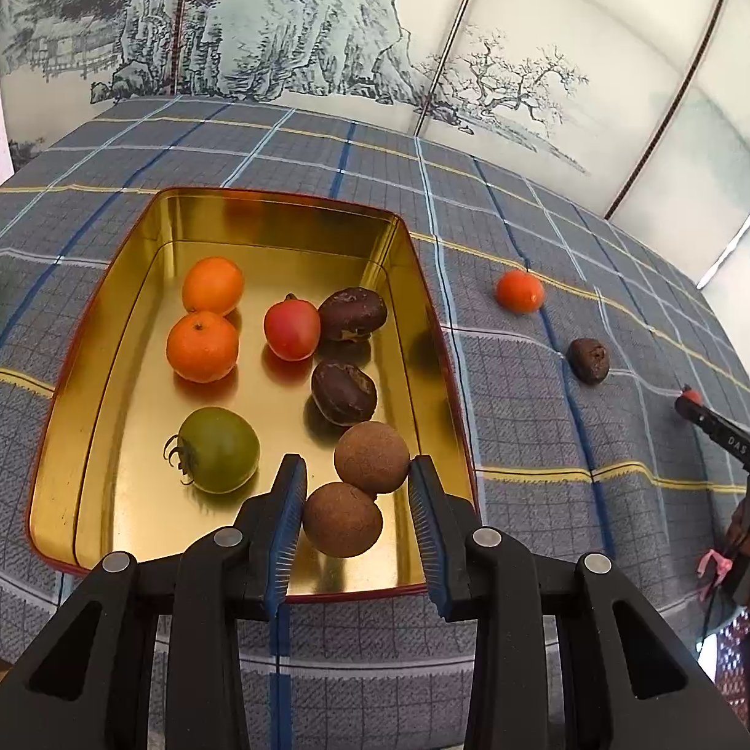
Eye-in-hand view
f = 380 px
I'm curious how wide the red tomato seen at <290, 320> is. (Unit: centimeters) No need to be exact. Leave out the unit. 3
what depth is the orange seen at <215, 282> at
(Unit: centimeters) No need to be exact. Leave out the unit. 20
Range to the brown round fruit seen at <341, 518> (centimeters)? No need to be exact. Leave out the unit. 10
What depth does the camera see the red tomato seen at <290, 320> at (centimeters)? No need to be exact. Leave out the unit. 20
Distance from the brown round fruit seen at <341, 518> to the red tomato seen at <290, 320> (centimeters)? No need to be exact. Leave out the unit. 12
